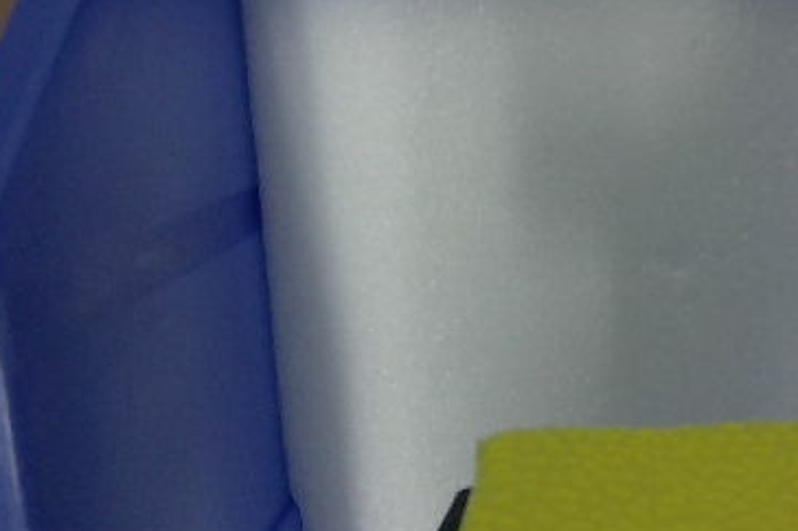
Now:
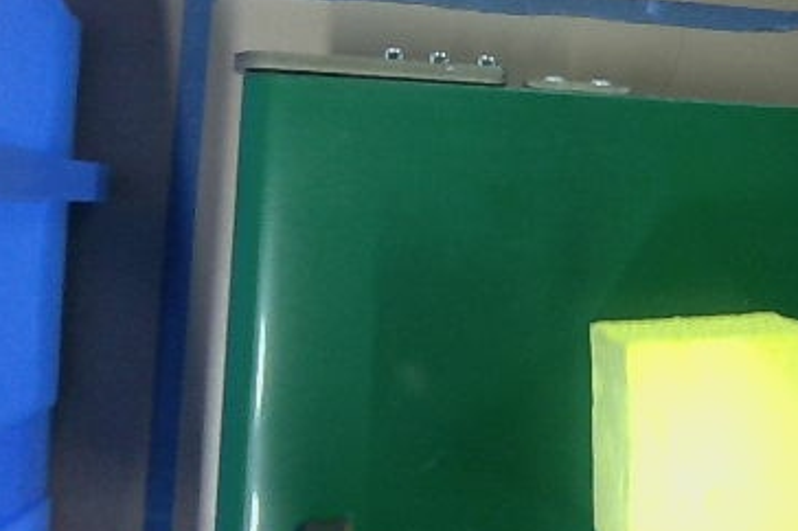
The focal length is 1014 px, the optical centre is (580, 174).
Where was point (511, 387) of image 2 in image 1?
out of view
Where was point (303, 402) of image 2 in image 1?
out of view
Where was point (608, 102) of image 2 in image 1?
out of view
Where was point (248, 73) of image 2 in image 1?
out of view
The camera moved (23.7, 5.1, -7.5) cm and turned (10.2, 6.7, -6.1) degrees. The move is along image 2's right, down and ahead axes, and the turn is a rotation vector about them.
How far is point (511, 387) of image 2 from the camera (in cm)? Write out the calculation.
Same point in image 1: out of view, so can't triangulate
Estimated depth ≈ 30.5 cm
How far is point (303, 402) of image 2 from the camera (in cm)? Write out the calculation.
Same point in image 1: out of view, so can't triangulate
Estimated depth ≈ 29.9 cm
